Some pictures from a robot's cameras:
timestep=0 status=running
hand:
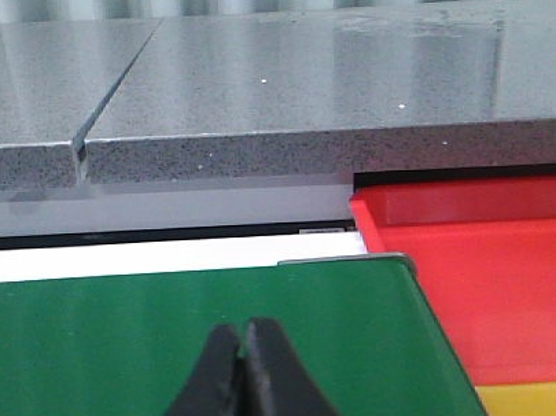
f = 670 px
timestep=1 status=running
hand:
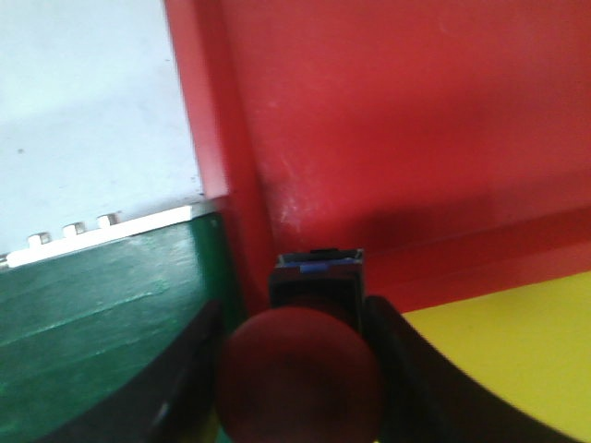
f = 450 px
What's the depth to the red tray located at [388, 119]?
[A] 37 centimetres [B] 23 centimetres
B
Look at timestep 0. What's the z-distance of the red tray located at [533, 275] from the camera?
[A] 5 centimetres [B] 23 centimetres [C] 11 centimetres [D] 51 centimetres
D
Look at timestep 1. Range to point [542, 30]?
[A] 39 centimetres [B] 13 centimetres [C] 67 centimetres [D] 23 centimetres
D
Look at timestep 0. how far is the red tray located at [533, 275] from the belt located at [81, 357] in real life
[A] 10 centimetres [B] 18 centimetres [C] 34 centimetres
C
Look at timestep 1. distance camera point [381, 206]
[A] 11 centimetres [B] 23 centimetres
B
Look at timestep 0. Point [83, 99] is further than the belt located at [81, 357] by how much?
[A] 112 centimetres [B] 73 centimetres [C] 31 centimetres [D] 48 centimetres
C
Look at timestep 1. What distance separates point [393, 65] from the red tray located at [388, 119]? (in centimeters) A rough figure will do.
3 centimetres.
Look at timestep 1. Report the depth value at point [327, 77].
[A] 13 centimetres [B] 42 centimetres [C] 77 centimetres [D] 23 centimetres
D
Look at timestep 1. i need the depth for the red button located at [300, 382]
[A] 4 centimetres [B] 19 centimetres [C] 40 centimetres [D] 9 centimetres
D
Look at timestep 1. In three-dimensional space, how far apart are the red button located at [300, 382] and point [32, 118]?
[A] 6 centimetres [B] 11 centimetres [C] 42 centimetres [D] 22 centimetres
D
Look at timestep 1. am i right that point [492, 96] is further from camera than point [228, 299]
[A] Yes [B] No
A
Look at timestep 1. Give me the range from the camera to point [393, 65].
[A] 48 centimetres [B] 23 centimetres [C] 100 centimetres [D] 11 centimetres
B
